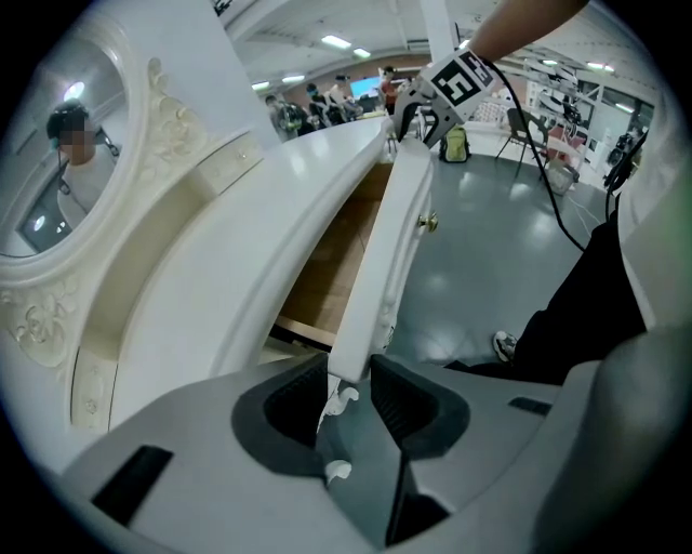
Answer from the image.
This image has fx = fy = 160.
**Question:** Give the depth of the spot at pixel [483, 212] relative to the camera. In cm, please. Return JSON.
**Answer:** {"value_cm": 101.6}

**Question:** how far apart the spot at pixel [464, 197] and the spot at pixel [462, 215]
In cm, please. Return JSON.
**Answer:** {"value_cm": 26.8}

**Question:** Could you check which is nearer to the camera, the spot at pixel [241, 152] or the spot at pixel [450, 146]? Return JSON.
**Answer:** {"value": "spot at pixel [241, 152]"}

